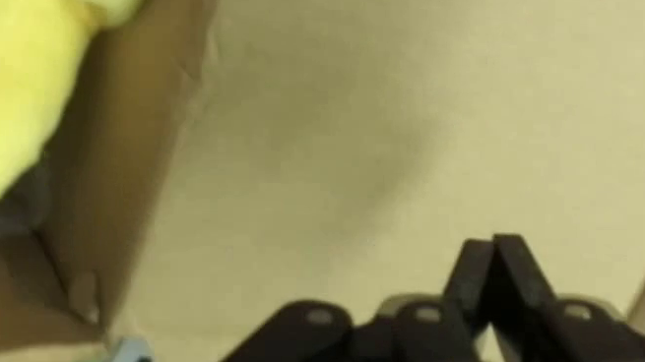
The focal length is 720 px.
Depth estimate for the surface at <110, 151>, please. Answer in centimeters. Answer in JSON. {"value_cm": 19}
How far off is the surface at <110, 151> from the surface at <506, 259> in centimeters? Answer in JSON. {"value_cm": 10}
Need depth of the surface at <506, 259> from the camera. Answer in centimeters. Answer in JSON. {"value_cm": 15}
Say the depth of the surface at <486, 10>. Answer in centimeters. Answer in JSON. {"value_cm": 18}
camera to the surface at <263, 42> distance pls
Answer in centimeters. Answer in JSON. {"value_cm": 17}
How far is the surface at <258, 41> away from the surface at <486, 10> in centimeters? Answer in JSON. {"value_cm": 6}
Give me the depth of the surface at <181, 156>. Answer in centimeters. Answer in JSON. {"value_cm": 17}
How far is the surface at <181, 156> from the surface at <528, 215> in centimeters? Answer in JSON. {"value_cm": 10}
